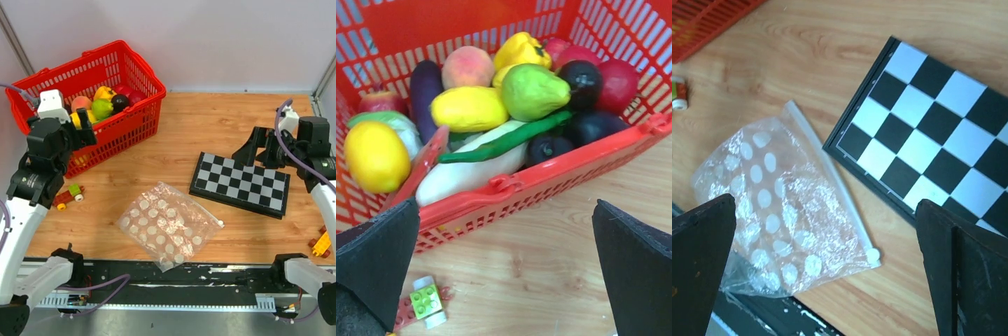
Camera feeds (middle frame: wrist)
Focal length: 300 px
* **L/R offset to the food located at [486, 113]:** left: 2.7cm
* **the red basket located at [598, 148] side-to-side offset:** right: 7.7cm
